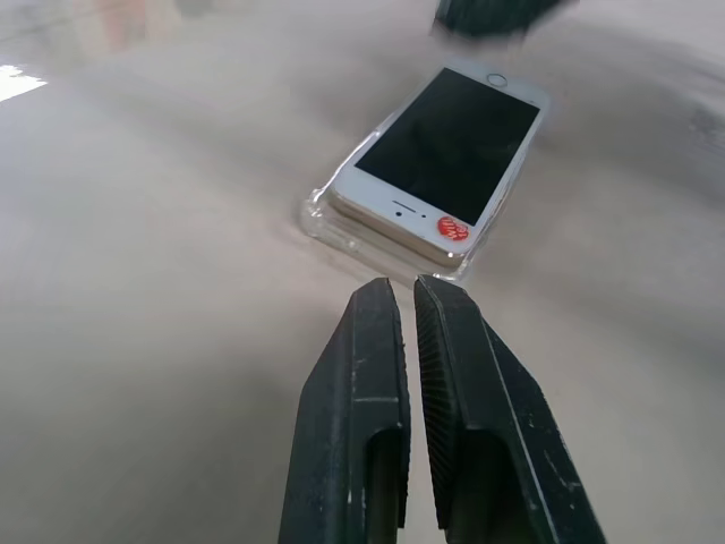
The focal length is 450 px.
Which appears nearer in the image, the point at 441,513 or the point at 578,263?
the point at 441,513

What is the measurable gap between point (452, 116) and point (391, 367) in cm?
15.6

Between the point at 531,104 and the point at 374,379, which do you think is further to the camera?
the point at 531,104

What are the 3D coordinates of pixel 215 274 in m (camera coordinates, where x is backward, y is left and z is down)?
(-0.126, 0.041, 0.000)

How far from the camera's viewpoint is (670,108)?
254 mm

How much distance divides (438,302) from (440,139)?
0.12 meters

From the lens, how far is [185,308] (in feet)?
0.38

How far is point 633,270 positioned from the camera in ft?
0.52

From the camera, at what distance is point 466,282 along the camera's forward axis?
142 millimetres

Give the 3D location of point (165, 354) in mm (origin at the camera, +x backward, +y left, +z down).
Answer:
(-107, 47, 20)

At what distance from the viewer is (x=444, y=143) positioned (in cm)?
18.1

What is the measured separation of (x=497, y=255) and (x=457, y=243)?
15 millimetres

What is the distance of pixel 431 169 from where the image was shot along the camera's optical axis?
0.17 meters

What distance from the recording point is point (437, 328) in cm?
7.4

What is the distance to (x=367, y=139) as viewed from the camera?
17.4cm

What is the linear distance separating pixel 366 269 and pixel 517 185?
8.0cm

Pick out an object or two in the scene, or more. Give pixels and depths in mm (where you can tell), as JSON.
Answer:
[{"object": "white smartphone", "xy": [446, 154], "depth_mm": 177}, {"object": "clear plastic phone case", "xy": [340, 234]}]

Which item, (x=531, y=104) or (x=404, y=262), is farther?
(x=531, y=104)
